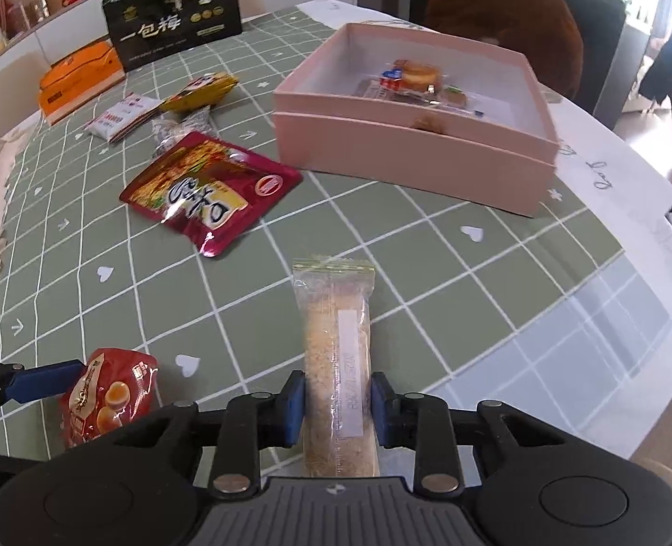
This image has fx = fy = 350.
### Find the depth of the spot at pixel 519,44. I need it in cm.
68 centimetres or so.

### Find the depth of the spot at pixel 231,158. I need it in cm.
26 centimetres or so.

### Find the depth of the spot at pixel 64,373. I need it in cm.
15 centimetres or so.

